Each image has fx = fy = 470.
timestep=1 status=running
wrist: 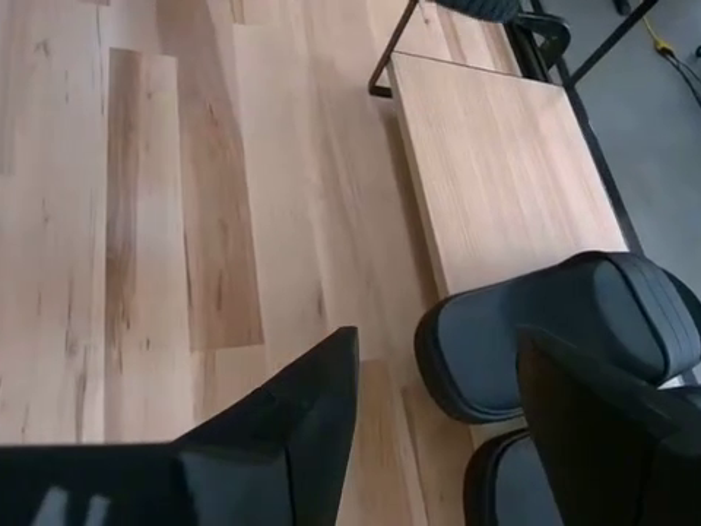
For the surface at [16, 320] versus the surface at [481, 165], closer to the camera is the surface at [16, 320].
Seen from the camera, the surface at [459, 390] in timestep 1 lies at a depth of 25.9cm.
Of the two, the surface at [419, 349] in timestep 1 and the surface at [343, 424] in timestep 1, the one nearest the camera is the surface at [343, 424] in timestep 1.
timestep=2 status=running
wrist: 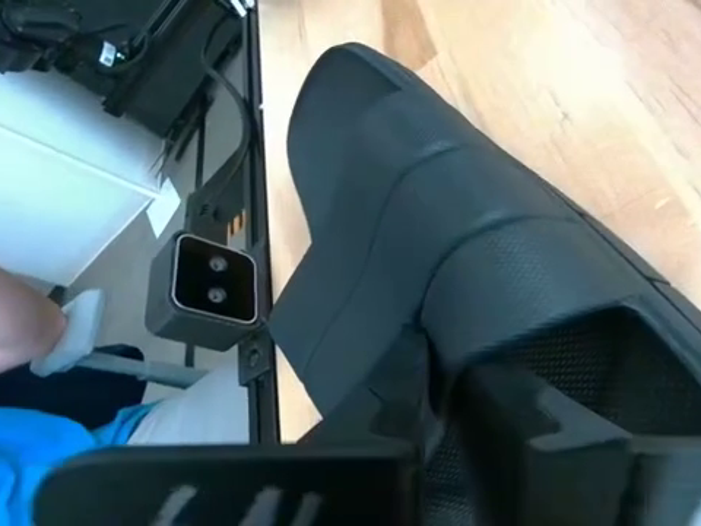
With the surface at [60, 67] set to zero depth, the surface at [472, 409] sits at -52.0cm.
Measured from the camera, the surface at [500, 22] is 20.9cm away.
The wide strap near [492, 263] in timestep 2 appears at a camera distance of 9.5cm.
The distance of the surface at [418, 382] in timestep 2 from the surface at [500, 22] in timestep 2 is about 19.4cm.
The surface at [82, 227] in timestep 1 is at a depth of 30.1cm.
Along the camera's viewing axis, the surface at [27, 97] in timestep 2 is 256.2cm out.
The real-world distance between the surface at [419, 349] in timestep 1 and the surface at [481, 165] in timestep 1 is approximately 18.0cm.
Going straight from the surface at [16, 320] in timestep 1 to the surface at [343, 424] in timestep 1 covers 25.3cm.
